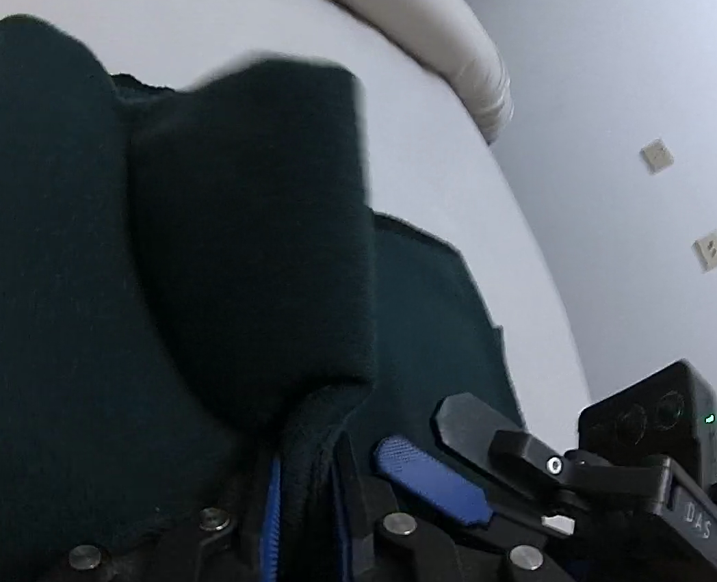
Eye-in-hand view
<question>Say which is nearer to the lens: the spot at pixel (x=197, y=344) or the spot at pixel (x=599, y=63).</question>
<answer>spot at pixel (x=197, y=344)</answer>
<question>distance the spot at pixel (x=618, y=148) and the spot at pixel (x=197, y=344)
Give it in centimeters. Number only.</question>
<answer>135.9</answer>
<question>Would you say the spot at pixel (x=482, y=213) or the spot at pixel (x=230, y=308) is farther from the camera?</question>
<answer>spot at pixel (x=482, y=213)</answer>
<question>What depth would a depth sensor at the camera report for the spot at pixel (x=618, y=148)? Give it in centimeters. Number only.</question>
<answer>105.6</answer>
